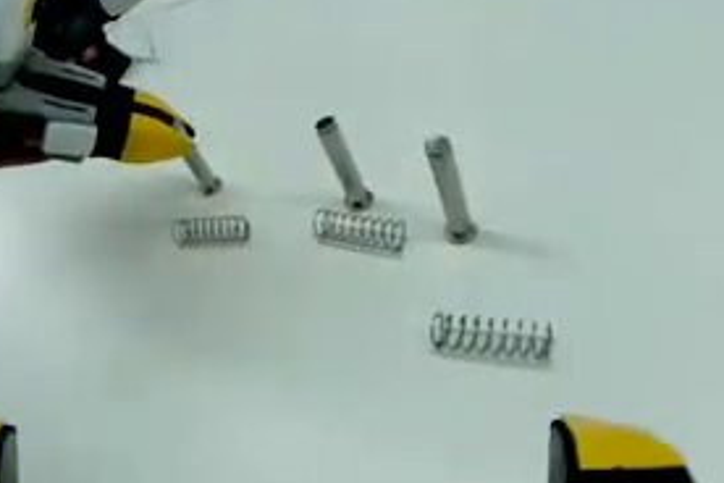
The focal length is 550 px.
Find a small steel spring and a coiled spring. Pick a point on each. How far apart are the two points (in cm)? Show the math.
Small steel spring: pixel (376, 234), depth ≈ 27.9 cm
Coiled spring: pixel (460, 334), depth ≈ 21.2 cm
Difference across the image ≈ 4.2 cm
Depth difference = 27.9 - 21.2 = 6.7 cm
Total distance = sqrt(difference across the image^2 + depth difference^2) = sqrt(4.2^2 + 6.7^2) = 7.9 cm
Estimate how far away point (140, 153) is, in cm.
32.6
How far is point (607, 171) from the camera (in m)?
0.249
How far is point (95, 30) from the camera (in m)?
0.637
